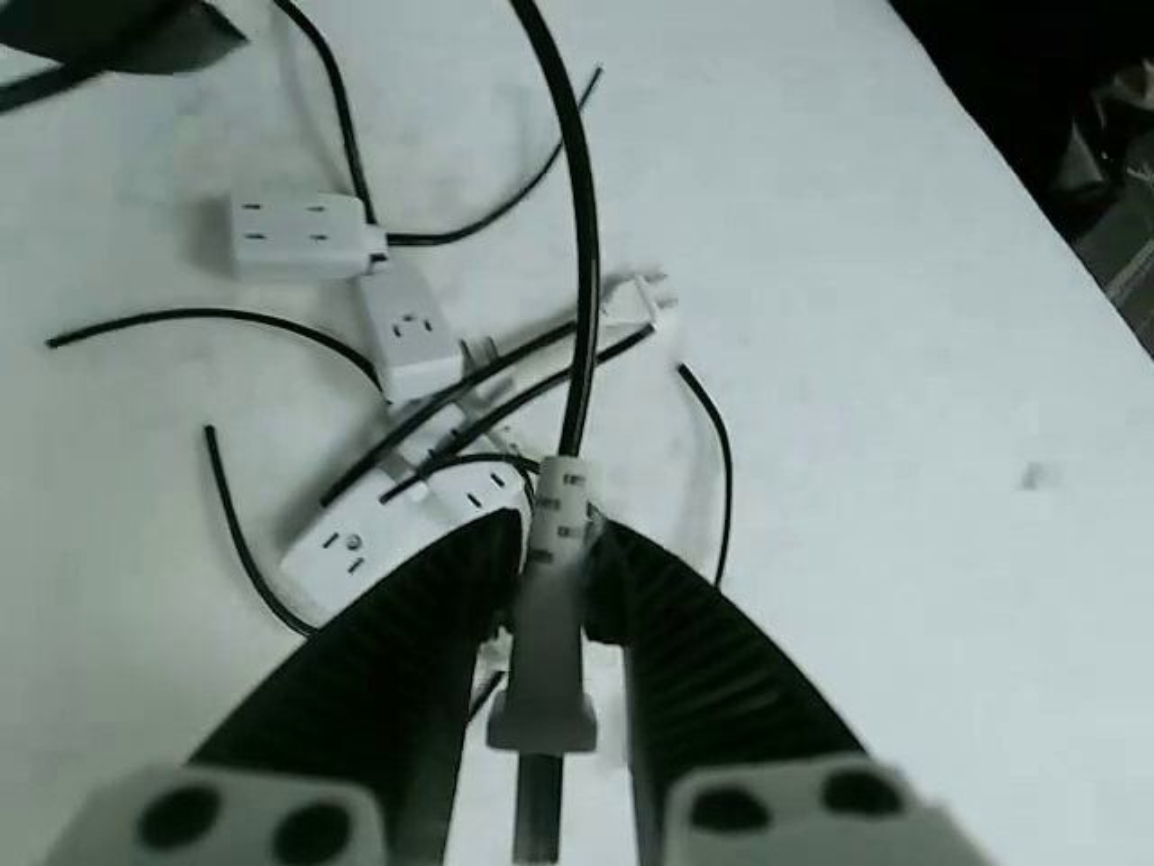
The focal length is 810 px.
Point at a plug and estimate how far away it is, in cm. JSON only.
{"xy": [314, 239], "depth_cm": 30.4}
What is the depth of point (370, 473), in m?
0.297
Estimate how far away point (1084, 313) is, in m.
0.445
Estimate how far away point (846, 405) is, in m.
0.384
